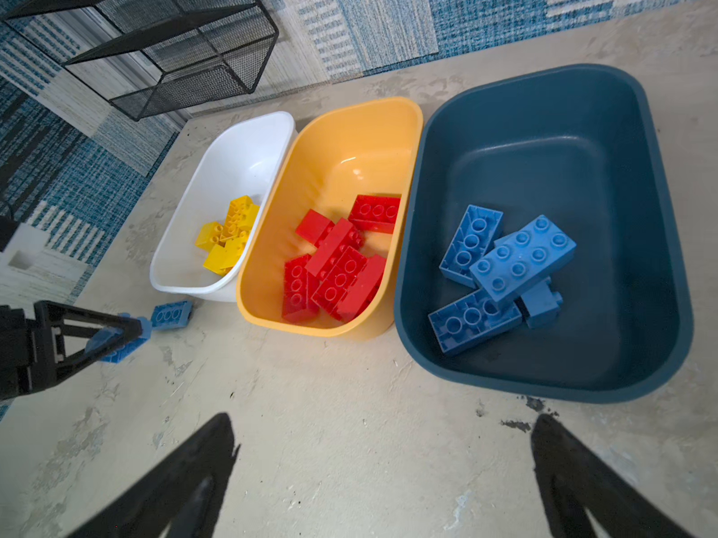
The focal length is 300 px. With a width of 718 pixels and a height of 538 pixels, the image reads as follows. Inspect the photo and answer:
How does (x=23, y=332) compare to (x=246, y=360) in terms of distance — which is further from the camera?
(x=246, y=360)

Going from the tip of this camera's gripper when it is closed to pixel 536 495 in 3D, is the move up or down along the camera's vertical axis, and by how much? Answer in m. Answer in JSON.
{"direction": "down", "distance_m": 0.090}

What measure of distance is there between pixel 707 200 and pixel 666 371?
16.4 cm

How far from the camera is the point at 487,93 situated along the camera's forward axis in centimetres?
26.9

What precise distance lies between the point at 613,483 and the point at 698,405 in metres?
0.190

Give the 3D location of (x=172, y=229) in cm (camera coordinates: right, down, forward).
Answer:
(-24.3, -4.9, 41.7)

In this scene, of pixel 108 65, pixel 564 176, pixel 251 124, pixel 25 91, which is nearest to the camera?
pixel 564 176

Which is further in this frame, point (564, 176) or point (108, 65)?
point (108, 65)

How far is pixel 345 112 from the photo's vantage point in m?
0.351

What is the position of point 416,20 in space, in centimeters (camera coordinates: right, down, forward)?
(8.2, -32.7, 41.8)

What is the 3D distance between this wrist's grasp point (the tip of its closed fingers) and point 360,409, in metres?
0.186

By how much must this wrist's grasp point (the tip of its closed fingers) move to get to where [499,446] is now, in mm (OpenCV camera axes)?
(93, 69, 116)

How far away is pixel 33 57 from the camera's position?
576 mm

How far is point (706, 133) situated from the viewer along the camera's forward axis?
226 mm

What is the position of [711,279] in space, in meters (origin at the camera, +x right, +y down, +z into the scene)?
(0.244, 0.007, 0.189)

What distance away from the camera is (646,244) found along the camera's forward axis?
0.588 ft

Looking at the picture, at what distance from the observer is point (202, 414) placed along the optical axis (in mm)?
348

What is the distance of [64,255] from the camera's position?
63.4 centimetres

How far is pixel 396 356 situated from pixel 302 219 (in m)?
0.193

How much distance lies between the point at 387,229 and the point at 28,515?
0.547 metres

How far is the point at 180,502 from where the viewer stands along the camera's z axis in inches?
3.00

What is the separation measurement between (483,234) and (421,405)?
14.7 centimetres

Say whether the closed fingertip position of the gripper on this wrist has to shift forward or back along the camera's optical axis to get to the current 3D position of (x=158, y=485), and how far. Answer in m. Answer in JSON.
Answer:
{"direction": "back", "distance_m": 0.024}

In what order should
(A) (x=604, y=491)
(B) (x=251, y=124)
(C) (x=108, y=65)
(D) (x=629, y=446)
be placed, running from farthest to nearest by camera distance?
(C) (x=108, y=65) > (B) (x=251, y=124) > (D) (x=629, y=446) > (A) (x=604, y=491)

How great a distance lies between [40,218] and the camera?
0.602 metres

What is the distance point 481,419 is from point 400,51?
484 mm

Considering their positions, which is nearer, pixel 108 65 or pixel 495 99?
pixel 495 99
